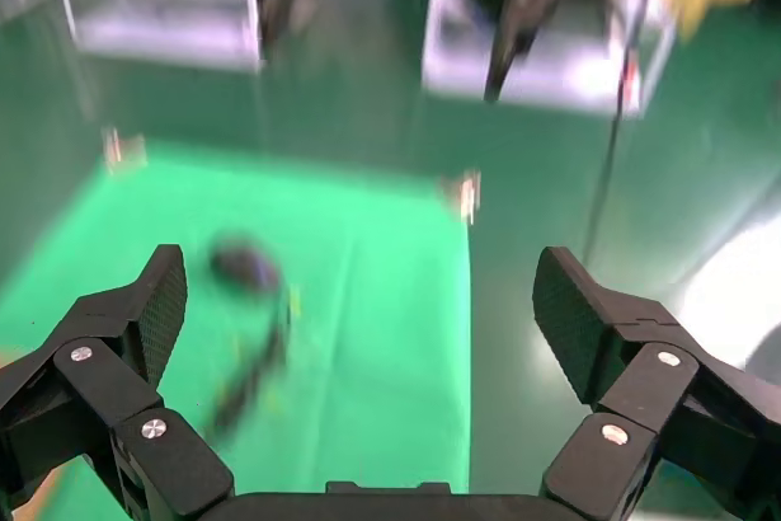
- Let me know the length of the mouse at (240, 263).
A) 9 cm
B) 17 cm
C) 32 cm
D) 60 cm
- A
